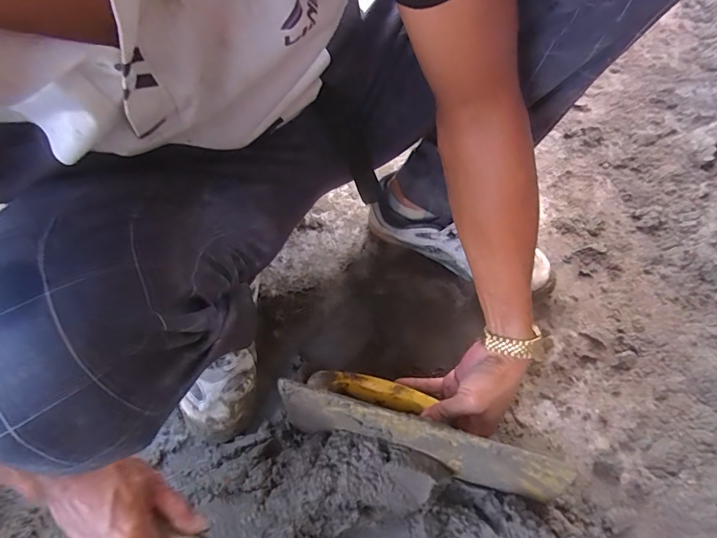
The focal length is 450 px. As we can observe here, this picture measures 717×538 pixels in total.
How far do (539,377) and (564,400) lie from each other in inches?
1.47

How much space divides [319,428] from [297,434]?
44 millimetres

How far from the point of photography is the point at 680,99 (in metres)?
0.752

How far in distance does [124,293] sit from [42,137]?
4.78 inches

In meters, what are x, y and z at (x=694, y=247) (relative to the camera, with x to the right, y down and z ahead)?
(0.458, -0.030, 0.619)

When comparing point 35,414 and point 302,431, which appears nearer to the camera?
point 35,414

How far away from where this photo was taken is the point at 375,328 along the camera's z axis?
606mm

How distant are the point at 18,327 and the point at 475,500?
46.6 centimetres

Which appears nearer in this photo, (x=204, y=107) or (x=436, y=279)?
(x=204, y=107)

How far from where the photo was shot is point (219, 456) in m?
0.538

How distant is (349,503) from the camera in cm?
46.7

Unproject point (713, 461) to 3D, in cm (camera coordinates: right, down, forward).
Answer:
(38.5, 20.9, 49.3)

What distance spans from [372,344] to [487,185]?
276 millimetres

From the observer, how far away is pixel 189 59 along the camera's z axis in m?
0.234

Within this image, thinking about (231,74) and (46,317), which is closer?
(46,317)

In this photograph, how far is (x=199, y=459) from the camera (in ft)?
1.766

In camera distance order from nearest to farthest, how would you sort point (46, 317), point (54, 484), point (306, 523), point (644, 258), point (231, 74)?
point (46, 317) < point (231, 74) < point (54, 484) < point (306, 523) < point (644, 258)

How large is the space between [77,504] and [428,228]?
17.86 inches

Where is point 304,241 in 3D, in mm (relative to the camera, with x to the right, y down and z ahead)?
(-82, -42, 696)

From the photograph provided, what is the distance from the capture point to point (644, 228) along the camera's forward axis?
0.656m

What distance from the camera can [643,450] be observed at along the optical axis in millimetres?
510

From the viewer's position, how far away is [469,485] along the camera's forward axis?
1.621ft

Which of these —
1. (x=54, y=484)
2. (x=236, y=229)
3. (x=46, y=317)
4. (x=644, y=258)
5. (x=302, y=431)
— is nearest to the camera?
(x=46, y=317)
